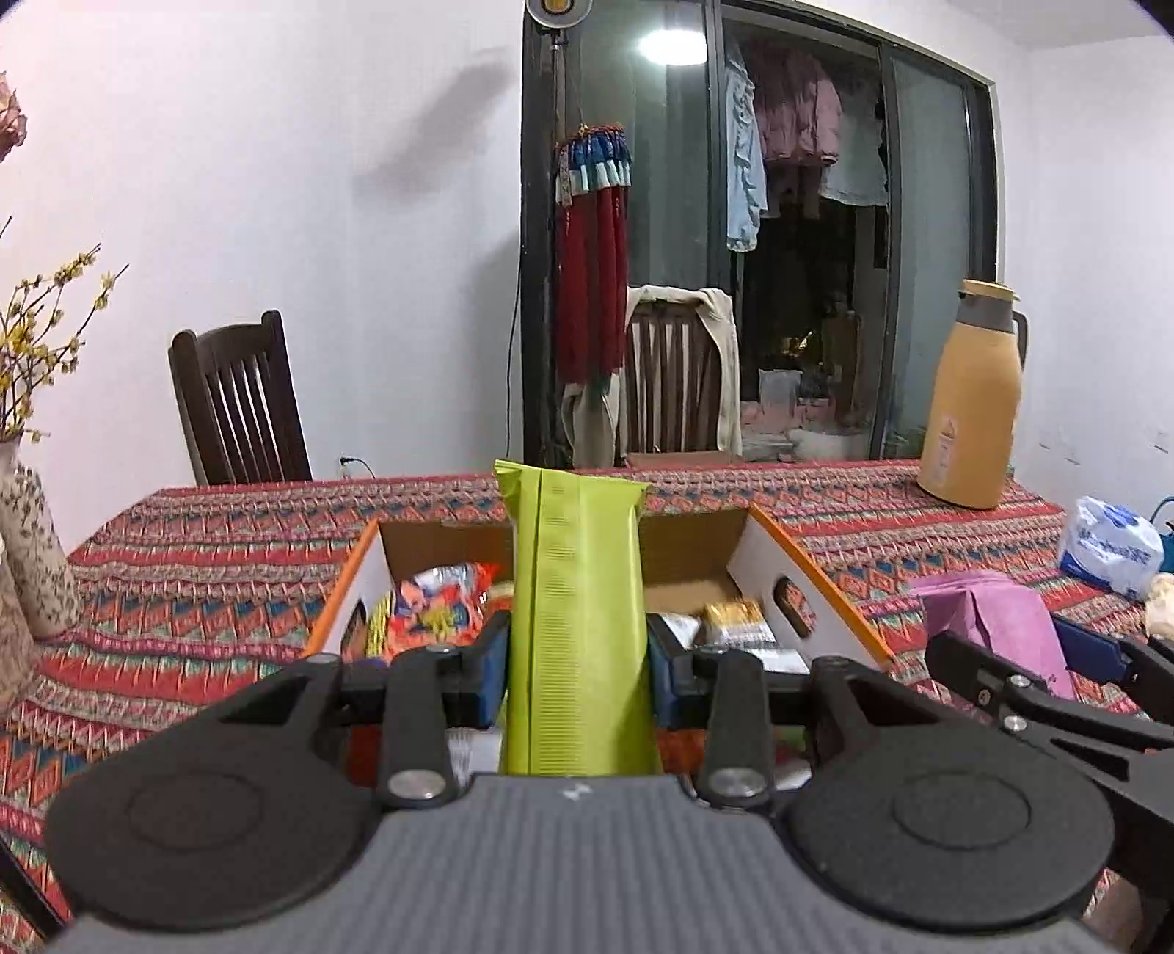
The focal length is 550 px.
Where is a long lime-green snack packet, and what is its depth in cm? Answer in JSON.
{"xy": [577, 624], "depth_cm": 13.4}
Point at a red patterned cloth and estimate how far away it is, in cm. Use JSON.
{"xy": [221, 544], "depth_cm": 52.2}
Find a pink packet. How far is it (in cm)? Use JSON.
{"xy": [987, 617], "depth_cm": 15.1}
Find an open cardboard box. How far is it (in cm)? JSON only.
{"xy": [808, 595], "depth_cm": 35.6}
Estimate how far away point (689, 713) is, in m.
0.100
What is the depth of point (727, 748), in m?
0.068
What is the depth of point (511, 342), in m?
1.897
